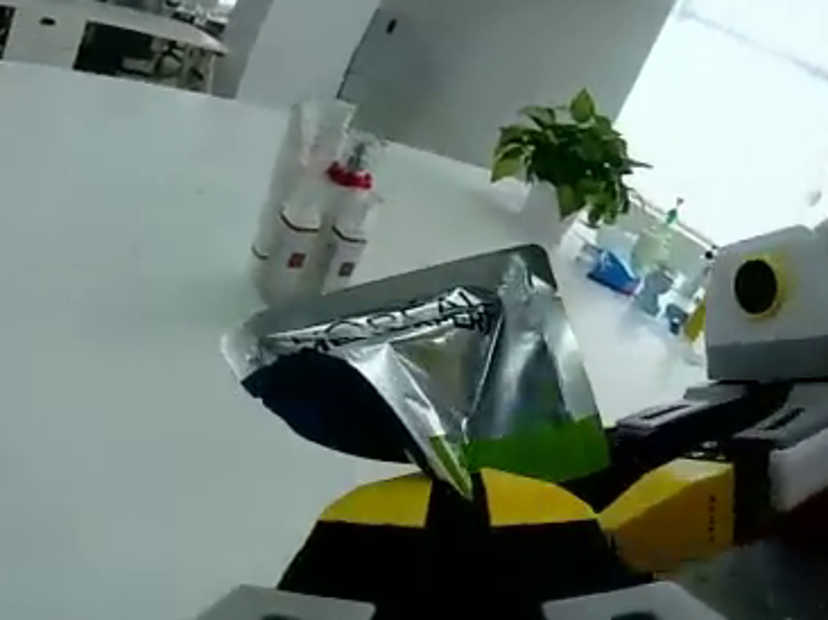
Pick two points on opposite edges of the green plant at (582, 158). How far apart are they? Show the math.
Actual span ≈ 30.0 cm
Edge pixels: (518, 125), (623, 179)
Span in pixels = √((623 - 518)² + (179 - 125)²) = 118 px
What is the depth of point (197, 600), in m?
0.15
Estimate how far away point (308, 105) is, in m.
0.37
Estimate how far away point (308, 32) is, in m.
2.56
